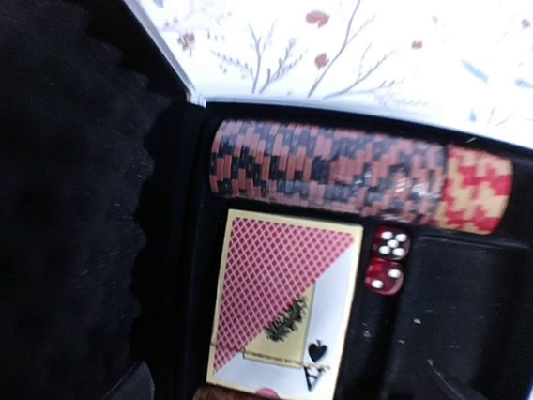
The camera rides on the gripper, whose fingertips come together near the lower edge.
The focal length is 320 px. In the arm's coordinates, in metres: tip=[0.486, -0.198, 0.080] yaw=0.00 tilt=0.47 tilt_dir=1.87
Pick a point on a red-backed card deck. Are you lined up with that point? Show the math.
Red-backed card deck: pixel (287, 268)
Going straight down, the gripper lands at: (299, 331)
Error right in the picture: about -0.006 m
Error up in the picture: about 0.031 m
Picture right, in the arm's axes = (cos(yaw), sin(yaw)) = (cos(0.00), sin(0.00)) = (1.000, 0.000)
Picture up, in the arm's axes = (-sin(yaw), cos(yaw)) = (0.000, 1.000)
Move = error right * picture right + error up * picture up = -0.006 * (1.000, 0.000) + 0.031 * (0.000, 1.000) = (-0.006, 0.031) m
New position = tip + move = (0.486, -0.198) + (-0.006, 0.031) = (0.480, -0.167) m
Length of the move = sqrt((-0.006)^2 + 0.031^2) = 0.032 m
Lined up (within 0.02 m)? 0.032 >= 0.02, so no
